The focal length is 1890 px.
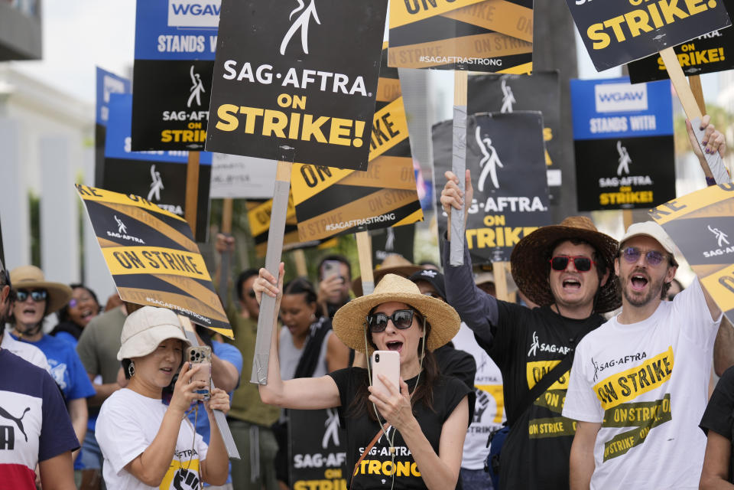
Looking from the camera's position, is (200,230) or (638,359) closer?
(638,359)

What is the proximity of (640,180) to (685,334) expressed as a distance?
6815mm

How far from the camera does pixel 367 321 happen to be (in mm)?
8781

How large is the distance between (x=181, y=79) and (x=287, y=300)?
366 centimetres

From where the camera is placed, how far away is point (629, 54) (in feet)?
31.1

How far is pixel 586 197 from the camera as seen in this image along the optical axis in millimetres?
15336

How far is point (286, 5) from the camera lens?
28.3 feet

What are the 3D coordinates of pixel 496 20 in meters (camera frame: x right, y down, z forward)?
(0.72, -1.24, 10.48)

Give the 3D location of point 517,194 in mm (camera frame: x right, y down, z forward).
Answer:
(1073, -363, 13531)

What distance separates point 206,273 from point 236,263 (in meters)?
34.8

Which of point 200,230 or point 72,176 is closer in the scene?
point 200,230

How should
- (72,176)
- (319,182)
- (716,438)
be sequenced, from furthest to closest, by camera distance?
1. (72,176)
2. (319,182)
3. (716,438)

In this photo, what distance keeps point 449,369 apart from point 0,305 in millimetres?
3444

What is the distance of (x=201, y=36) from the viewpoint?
1324cm

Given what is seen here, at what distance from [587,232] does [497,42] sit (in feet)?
3.93

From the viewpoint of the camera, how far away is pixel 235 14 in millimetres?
8508

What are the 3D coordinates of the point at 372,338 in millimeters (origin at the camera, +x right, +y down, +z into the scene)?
(26, 423, 8617)

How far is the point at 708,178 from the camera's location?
894cm

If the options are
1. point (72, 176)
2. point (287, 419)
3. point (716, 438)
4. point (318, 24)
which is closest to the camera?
point (716, 438)

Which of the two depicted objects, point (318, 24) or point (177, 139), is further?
point (177, 139)

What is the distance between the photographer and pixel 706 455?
7.31m

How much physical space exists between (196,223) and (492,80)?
3.09 m

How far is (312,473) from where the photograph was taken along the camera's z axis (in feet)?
47.6
